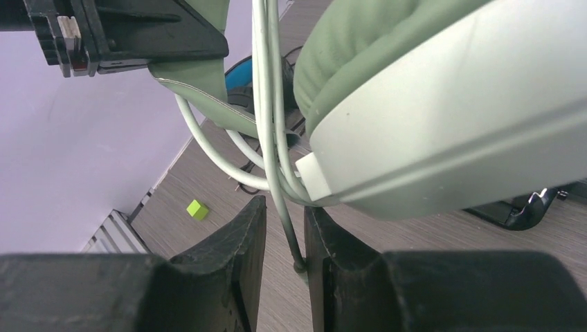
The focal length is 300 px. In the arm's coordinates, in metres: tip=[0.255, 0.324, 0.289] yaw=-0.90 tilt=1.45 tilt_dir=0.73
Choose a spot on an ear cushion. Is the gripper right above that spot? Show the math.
Ear cushion: at (341, 60)
Where the gripper would land: (390, 294)
Gap right in the image ≈ 0.054 m (measured parallel to the ground, though from here the point appears left of the landing spot)
Gap up in the image ≈ -0.002 m
Image right, in the arm's axes = (cos(yaw), sin(yaw)) = (cos(-0.90), sin(-0.90)) = (0.622, -0.783)
Image up, in the arm's axes = (-sin(yaw), cos(yaw)) = (0.783, 0.622)
Move = gap right · image right + gap up · image up = 0.054 · (0.622, -0.783) + (-0.002) · (0.783, 0.622) = (0.032, -0.044) m
Goal = tip + move = (0.255, 0.324) + (0.032, -0.044) = (0.287, 0.280) m
Length of the move = √(0.032² + (-0.044)²) = 0.054 m
Lined up (within 0.02 m)? 0.054 ≥ 0.02, so no
